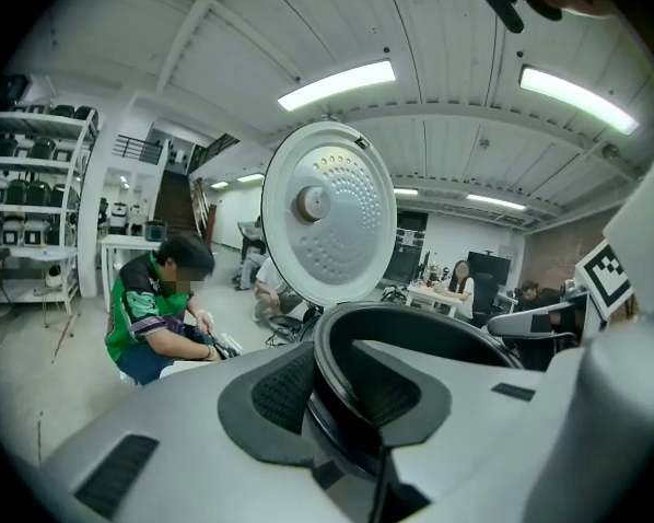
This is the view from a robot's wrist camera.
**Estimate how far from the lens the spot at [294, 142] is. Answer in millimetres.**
153 millimetres

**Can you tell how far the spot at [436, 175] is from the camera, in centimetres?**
275.7 centimetres

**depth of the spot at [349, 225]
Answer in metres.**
0.247 metres

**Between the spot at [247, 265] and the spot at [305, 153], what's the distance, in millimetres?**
2868 millimetres

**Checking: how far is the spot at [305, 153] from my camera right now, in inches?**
6.8 inches

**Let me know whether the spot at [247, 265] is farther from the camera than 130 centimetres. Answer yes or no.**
Yes

